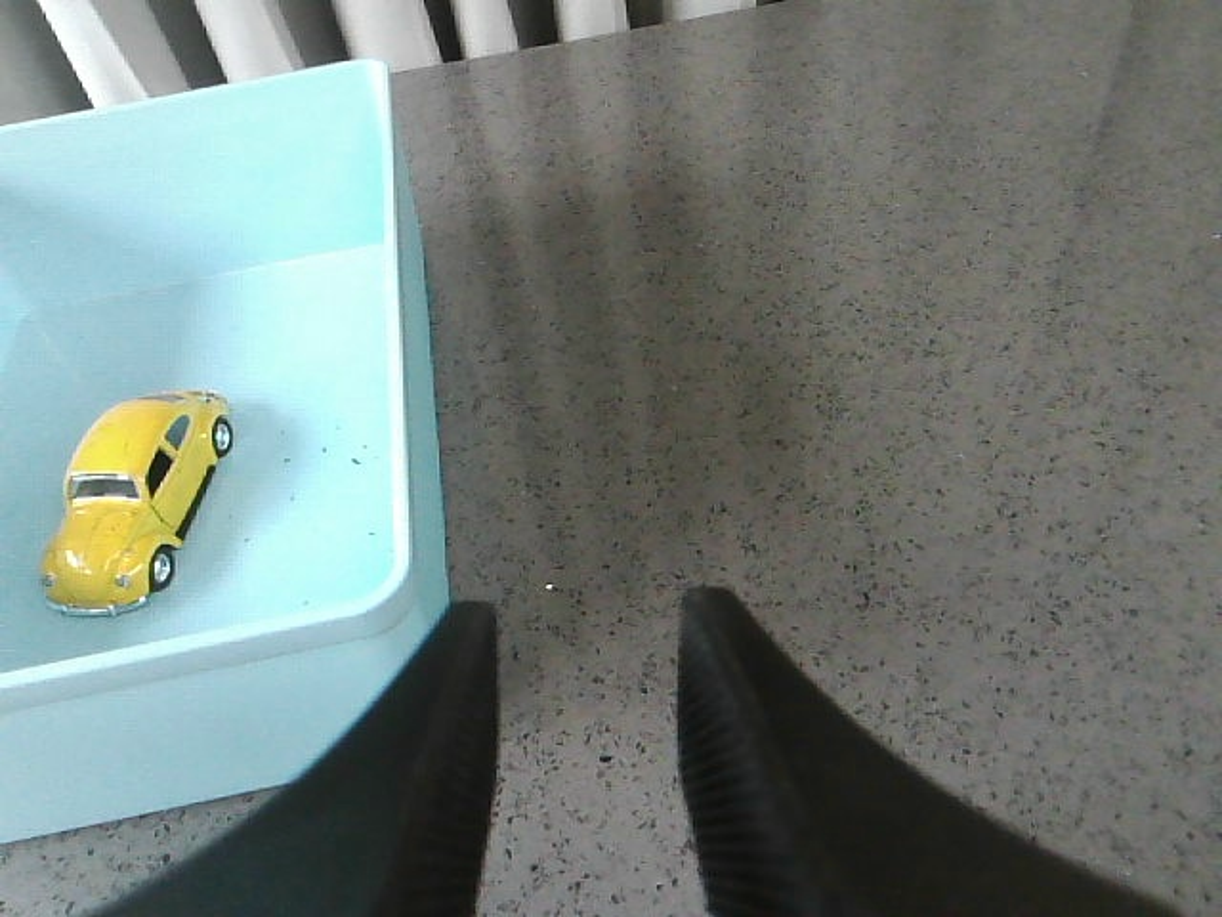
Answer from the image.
Actual length of the yellow beetle, please.
A: 6 centimeters B: 10 centimeters
B
What depth does the camera see the yellow beetle at?
A: 103 centimeters B: 37 centimeters C: 73 centimeters D: 52 centimeters
B
